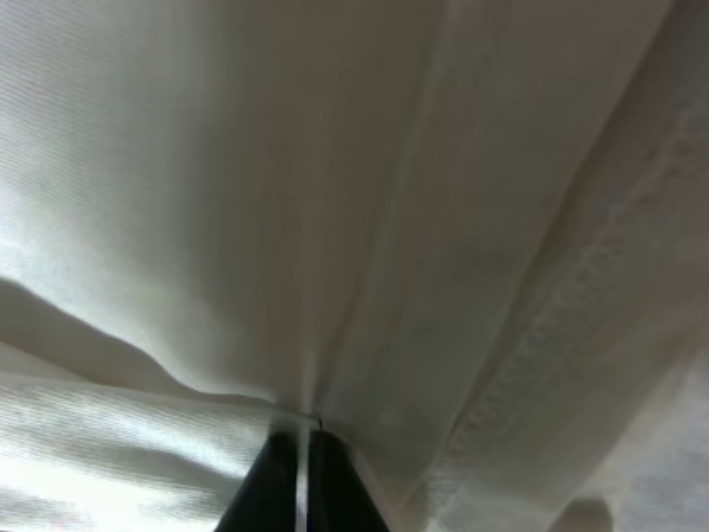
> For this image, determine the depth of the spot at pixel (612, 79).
72 mm
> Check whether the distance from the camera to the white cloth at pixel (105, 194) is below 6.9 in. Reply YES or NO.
YES
